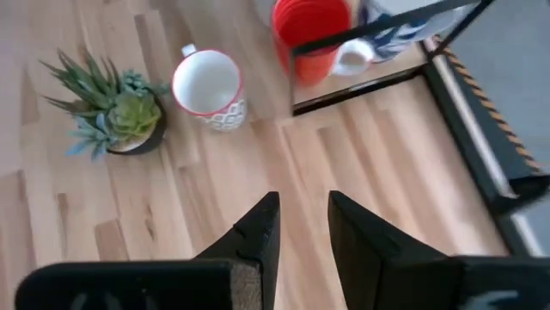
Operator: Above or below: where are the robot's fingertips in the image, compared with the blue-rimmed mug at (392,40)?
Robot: below
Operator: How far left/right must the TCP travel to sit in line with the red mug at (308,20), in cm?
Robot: right 2.3
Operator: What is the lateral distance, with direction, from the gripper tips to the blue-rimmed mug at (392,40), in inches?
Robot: right 4.3
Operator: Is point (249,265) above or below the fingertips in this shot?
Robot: below
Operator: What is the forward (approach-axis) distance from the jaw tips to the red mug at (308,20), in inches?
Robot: 11.0
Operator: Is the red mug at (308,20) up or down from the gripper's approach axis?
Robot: up
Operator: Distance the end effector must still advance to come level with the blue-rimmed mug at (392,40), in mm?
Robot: 225
